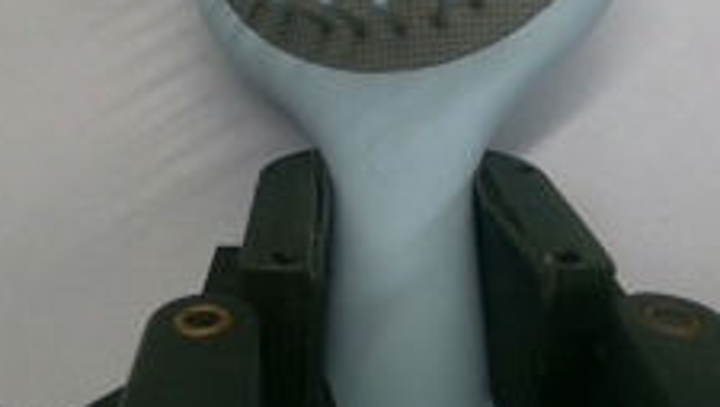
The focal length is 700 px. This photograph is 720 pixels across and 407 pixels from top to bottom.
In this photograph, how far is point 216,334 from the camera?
0.07 meters

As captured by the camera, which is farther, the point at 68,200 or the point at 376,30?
the point at 68,200

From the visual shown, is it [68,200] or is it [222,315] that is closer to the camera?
[222,315]

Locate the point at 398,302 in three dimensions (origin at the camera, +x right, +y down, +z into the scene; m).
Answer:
(0.005, 0.012, 0.088)

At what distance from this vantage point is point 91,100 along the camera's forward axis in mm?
121

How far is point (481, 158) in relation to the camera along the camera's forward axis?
0.312ft

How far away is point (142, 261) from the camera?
0.372 ft

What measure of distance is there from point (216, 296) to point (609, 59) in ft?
0.27

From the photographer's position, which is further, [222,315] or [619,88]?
[619,88]

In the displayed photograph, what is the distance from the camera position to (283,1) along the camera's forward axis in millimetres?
92

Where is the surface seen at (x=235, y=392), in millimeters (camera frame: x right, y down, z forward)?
(-11, 16, 60)

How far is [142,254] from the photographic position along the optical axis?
0.11 metres

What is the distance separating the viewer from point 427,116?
0.09 meters

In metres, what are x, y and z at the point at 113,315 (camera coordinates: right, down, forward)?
(-0.040, 0.018, 0.111)

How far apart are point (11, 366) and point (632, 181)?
105mm

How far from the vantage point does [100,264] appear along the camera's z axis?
0.11 metres

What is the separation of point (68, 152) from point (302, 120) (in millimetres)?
48

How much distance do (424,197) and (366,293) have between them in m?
0.01

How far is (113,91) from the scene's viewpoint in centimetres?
12.1

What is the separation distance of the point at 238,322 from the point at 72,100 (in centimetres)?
7.1

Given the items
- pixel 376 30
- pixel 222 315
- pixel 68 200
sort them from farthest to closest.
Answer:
pixel 68 200 > pixel 376 30 > pixel 222 315

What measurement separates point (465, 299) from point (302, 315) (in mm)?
25

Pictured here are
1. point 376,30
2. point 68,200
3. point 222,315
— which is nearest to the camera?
point 222,315
